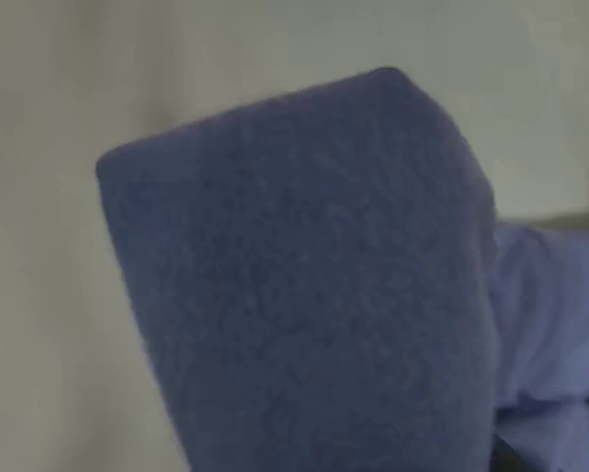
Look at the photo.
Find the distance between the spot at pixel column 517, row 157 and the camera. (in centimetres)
Looking through the camera, the spot at pixel column 517, row 157 is about 19.2 cm away.

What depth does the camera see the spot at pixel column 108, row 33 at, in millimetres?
From where the picture was taken, the spot at pixel column 108, row 33 is about 129 mm away.

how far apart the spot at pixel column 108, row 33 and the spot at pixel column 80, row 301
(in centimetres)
The real-world distance between the spot at pixel column 108, row 33 and the spot at pixel column 80, row 301 is approximately 9.5 cm.

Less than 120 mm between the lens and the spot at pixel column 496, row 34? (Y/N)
N

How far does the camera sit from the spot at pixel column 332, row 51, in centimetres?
Seen from the camera, the spot at pixel column 332, row 51 lies at a depth of 16.4 cm.

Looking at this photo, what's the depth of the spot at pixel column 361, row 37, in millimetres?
From the lens, the spot at pixel column 361, row 37 is about 172 mm away.

